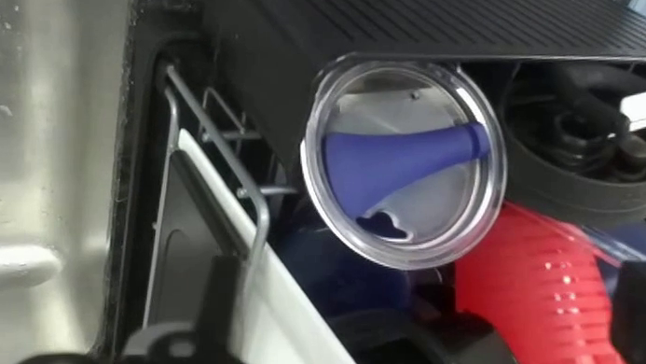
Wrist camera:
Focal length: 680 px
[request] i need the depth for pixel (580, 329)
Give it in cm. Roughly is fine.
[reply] 29 centimeters
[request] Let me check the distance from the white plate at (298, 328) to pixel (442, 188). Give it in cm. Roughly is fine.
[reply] 8 centimeters
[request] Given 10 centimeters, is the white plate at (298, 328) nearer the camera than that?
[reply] no
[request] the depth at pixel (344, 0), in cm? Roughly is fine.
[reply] 29 centimeters
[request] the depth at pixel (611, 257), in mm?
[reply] 302 millimeters
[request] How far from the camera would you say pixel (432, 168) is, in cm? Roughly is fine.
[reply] 27 centimeters
